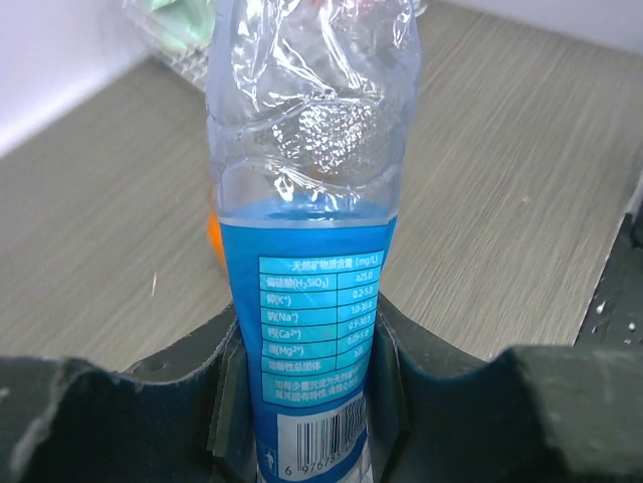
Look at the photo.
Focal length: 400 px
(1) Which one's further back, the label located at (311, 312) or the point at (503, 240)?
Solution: The point at (503, 240)
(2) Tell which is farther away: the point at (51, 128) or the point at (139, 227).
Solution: The point at (51, 128)
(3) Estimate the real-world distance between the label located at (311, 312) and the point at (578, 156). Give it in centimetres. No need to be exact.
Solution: 52 centimeters
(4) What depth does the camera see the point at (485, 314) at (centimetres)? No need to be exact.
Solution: 38 centimeters
